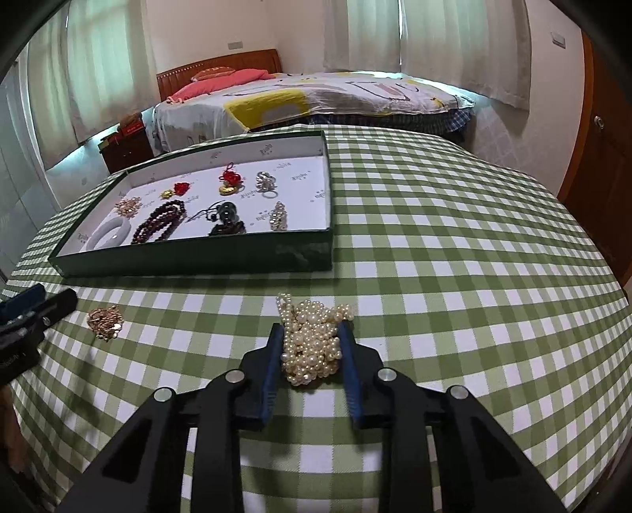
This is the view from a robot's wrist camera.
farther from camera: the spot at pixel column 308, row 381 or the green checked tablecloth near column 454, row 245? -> the green checked tablecloth near column 454, row 245
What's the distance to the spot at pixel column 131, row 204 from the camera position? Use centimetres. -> 24.7 centimeters
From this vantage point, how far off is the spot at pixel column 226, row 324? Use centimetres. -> 13.9 centimeters
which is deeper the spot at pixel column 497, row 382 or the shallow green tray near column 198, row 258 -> the shallow green tray near column 198, row 258
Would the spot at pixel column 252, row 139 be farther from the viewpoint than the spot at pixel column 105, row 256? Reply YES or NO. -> YES
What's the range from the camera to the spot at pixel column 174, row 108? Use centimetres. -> 93.6 centimeters
